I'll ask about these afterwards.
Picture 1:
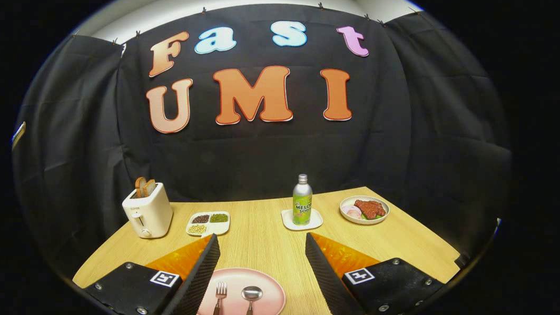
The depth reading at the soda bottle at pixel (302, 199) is 529mm.
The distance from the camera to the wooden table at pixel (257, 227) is 564mm.
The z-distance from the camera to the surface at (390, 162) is 898mm.
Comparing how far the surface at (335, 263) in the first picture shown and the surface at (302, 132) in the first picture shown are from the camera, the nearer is the surface at (335, 263) in the first picture shown.
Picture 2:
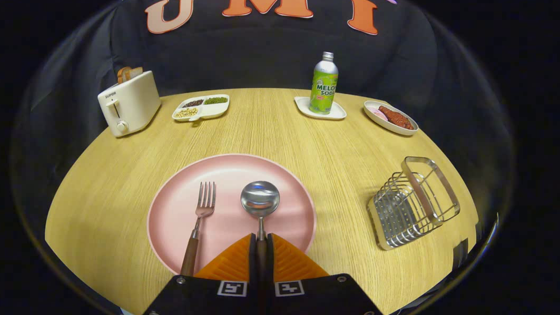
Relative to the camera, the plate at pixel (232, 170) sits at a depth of 268mm.
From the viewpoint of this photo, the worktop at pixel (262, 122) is 418mm away.
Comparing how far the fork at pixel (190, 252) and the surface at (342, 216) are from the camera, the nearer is the fork at pixel (190, 252).
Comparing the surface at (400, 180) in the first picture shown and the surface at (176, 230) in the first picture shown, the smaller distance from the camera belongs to the surface at (176, 230) in the first picture shown.
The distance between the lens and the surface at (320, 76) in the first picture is 759mm.
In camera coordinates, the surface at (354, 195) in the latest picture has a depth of 255mm.
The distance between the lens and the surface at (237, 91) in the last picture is 608mm.
